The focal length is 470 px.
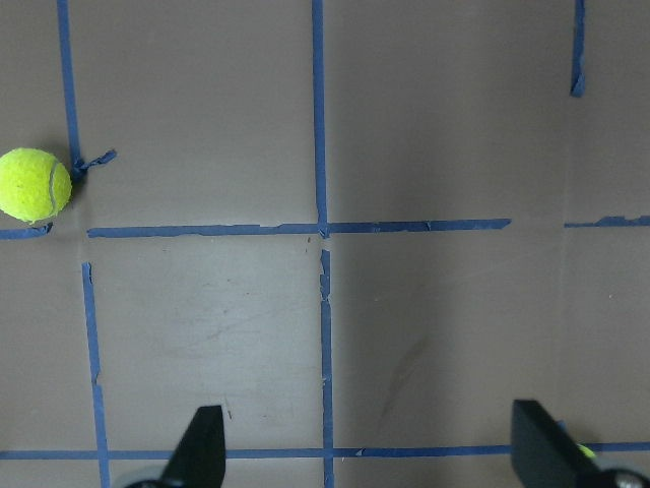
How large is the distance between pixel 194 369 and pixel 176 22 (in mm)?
342

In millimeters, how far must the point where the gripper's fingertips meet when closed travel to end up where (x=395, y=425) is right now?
365

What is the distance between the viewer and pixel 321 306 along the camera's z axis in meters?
0.478

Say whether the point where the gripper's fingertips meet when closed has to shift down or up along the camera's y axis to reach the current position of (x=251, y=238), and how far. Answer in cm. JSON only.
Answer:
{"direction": "up", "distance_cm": 6.3}

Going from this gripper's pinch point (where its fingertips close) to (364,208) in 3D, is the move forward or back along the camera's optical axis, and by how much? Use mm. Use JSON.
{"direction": "forward", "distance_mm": 303}

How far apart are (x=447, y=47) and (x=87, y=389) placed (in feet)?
1.643

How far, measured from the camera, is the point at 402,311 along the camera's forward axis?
1.567 feet

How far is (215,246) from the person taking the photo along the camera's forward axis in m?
0.471

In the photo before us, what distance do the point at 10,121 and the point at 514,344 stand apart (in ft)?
1.796

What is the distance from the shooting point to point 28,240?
472mm

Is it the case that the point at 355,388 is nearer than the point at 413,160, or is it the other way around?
the point at 413,160

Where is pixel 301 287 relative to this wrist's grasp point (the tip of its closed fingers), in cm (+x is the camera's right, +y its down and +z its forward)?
(-4.1, -1.4, 31.5)

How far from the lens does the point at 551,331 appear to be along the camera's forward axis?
479mm

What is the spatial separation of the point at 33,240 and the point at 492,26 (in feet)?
1.620

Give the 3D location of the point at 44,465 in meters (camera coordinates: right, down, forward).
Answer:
(-0.309, 0.241, 0.506)

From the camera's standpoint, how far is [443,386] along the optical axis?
48.8 cm

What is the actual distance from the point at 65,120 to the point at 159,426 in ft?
1.068

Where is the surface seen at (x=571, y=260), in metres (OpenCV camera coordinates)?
(0.241, 0.018, 0.468)

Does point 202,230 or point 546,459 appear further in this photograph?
point 202,230

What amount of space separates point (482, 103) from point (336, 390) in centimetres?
32.2

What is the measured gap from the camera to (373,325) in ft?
1.575

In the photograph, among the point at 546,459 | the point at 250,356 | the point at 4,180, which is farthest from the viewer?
the point at 250,356

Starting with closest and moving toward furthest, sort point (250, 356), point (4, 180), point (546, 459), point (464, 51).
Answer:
point (546, 459)
point (4, 180)
point (464, 51)
point (250, 356)

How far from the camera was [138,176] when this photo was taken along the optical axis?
1.515 ft

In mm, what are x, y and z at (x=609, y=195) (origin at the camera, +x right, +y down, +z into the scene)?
(274, -46, 459)

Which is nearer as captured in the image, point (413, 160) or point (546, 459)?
point (546, 459)

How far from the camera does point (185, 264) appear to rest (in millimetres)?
474
